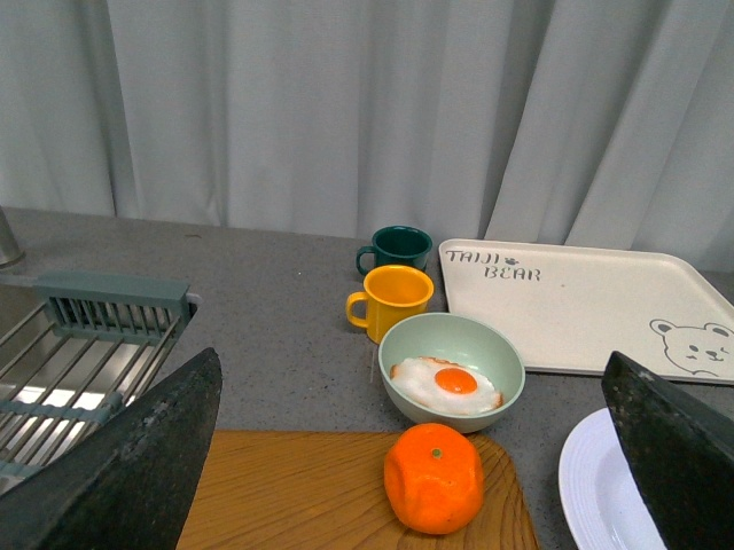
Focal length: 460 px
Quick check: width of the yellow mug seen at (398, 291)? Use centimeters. 8.9
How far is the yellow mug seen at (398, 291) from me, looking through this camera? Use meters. 0.532
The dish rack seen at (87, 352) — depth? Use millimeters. 575
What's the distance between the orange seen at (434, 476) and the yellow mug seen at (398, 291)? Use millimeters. 251
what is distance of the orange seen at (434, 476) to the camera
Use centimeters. 31.2
